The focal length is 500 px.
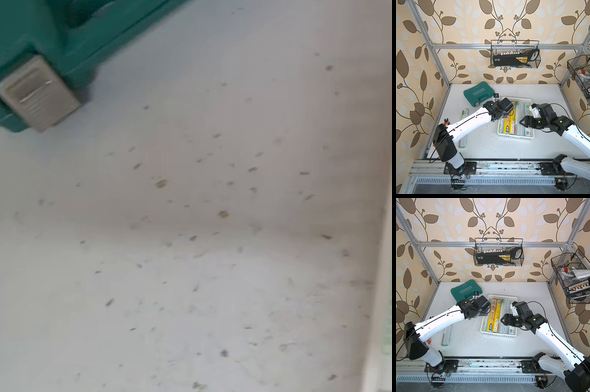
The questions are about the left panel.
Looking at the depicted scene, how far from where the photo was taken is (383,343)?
0.222 meters

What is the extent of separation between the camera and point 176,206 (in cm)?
31.9

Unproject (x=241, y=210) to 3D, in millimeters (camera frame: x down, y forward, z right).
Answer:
(10, 309, 30)

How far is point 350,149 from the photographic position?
0.306 m

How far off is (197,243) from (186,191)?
1.28 inches

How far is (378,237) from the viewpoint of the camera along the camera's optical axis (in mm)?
286

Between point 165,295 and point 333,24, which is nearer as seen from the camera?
point 165,295

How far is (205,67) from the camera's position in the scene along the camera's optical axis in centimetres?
34.4

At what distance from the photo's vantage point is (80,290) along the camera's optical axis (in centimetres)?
31.6

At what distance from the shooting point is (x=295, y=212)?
30.2 centimetres

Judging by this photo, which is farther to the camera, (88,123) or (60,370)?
(88,123)

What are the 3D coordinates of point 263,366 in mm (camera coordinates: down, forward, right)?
(95, 280, 40)

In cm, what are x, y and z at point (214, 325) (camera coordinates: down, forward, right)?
(7.4, 29.3, 1.2)

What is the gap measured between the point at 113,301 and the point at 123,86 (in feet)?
0.444

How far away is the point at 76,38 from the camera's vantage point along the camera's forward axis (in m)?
0.321

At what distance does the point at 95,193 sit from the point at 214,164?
79mm

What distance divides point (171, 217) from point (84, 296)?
70 mm

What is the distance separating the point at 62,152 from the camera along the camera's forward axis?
1.138 ft

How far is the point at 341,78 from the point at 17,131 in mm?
212

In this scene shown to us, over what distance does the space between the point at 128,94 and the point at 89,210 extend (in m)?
0.078
